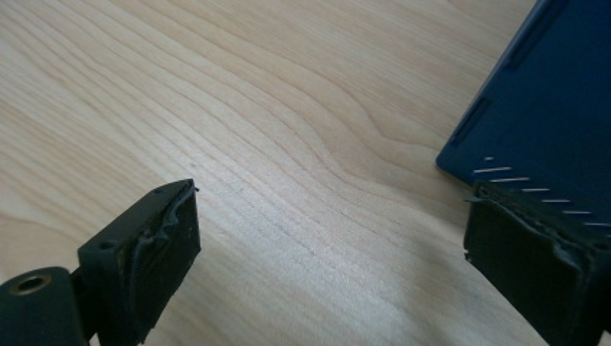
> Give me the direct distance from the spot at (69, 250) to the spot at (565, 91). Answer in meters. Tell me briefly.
distance from the spot at (69, 250) to the spot at (565, 91) is roughly 0.164 meters
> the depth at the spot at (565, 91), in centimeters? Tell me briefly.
The distance between the lens and the spot at (565, 91) is 7.8 centimeters.
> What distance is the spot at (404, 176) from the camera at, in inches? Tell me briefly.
Looking through the camera, the spot at (404, 176) is about 5.0 inches away.
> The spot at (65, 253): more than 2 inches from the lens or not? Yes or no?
yes
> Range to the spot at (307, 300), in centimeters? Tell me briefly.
The spot at (307, 300) lies at roughly 10.6 centimeters from the camera.
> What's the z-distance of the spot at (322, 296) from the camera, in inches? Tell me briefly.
The z-distance from the camera to the spot at (322, 296) is 4.2 inches.
